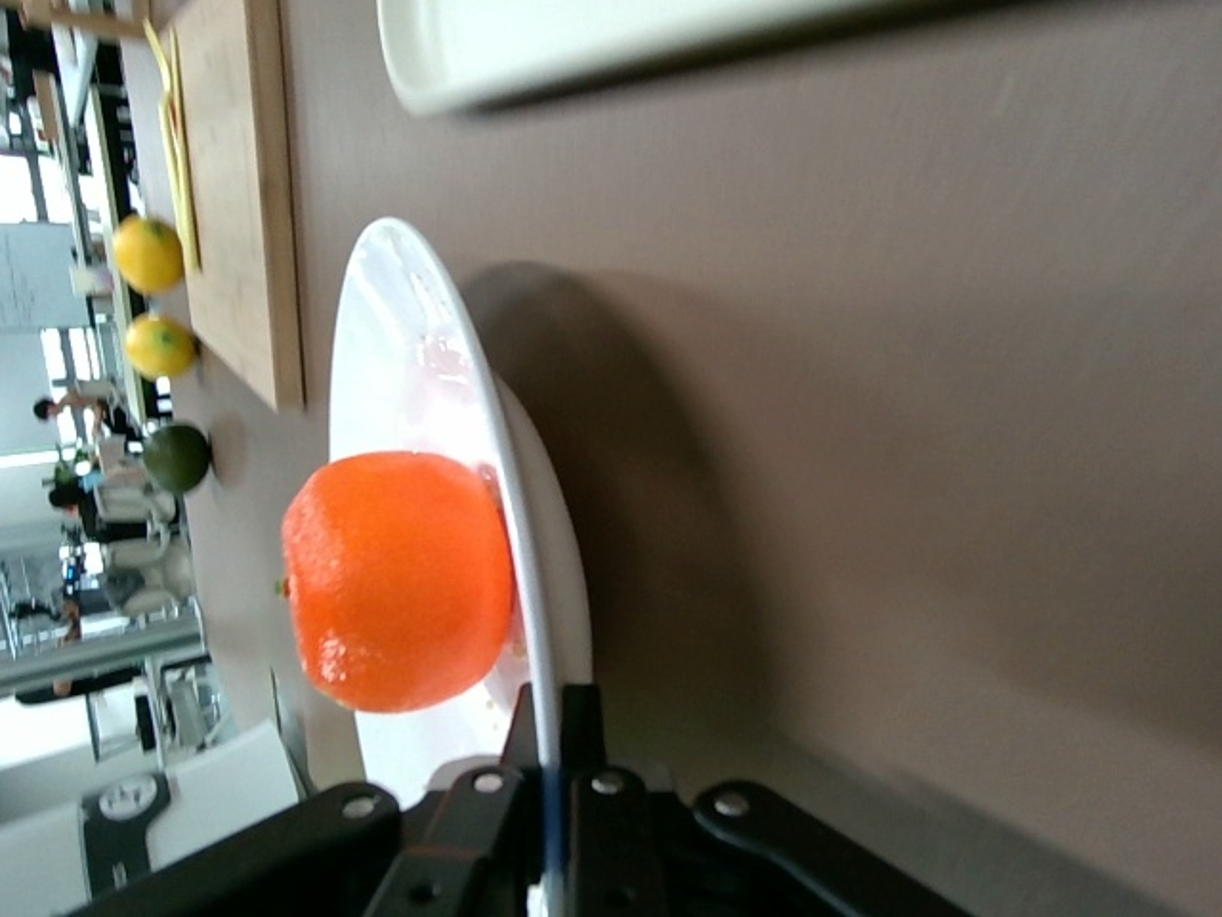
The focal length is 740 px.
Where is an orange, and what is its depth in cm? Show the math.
Pixel: (396, 543)
Edge pixels: (386, 453), (414, 708)
Span in pixels = √((414 - 386)² + (708 - 453)²) = 257 px
Actual span ≈ 6.3 cm
Distance from the camera = focal length · actual span / span in pixels = 740 · 6.3 / 257 = 18.1 cm
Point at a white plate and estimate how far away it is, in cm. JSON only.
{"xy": [413, 386], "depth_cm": 24.0}
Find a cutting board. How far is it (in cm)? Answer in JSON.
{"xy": [243, 285], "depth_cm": 45.5}
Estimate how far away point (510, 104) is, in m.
0.21
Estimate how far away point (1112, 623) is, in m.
0.10
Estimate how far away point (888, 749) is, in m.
0.13
